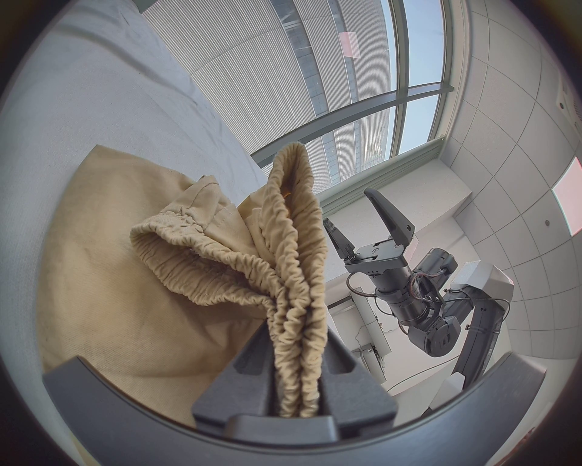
Input: What's the depth to the point at <409, 116> in centimeters? A rough figure will do. Write numbers in words.
Output: one hundred twenty-five centimetres
Input: From the camera's viewpoint, is the point at <321, 150> closer in than the point at <408, 276>? Answer yes or no.
Output: no
Input: how far away is the point at <415, 221> from the camera in this shot
Report lengths in centimeters. A rough figure will do. Write numbers in words.
Output: one hundred seventy centimetres
Input: How far do you reckon the point at <408, 276> is from the point at <243, 189> in centimeters? A rough figure will do. Write numbers in words.
Output: fifty-three centimetres
Input: From the camera's viewpoint, is the point at <361, 207> closer in than the point at <243, 189>? Answer yes or no.
Output: no
Input: Determine whether the point at <260, 140> is positioned at a distance of less than 47 centimetres from the camera. Answer yes or no.
Output: no
